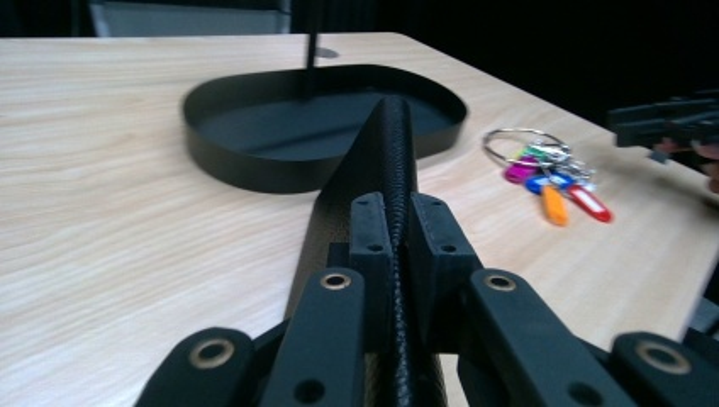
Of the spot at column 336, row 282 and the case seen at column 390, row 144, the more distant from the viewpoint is the case seen at column 390, row 144.
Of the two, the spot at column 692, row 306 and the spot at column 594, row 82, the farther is the spot at column 594, row 82.
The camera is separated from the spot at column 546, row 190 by 330mm.
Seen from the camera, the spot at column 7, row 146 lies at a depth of 256mm.
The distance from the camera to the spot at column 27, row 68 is 345mm.
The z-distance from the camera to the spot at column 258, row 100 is 372mm.
